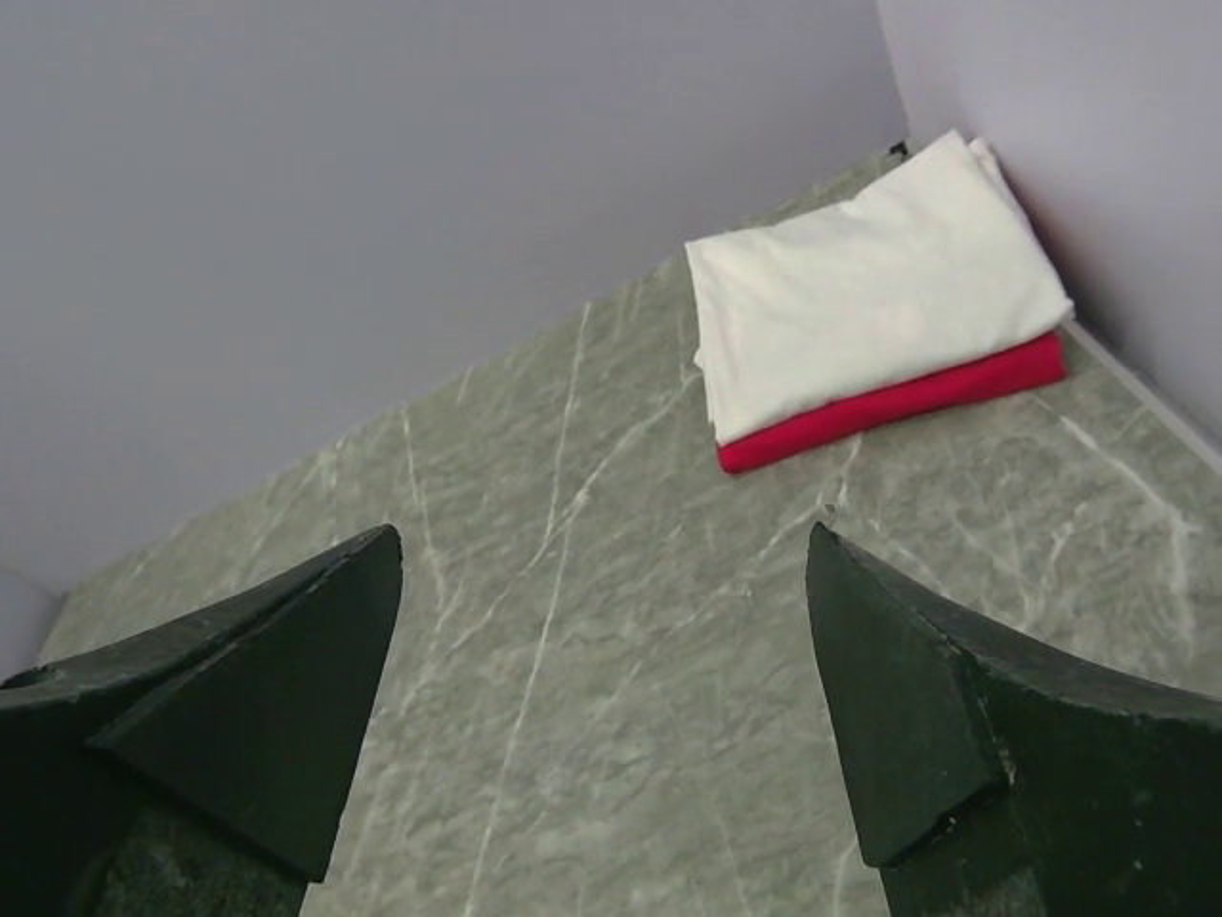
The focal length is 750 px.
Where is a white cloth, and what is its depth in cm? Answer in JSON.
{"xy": [913, 277], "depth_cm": 52.8}
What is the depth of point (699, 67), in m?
0.665
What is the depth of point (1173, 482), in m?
0.404
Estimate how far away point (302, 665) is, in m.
0.106
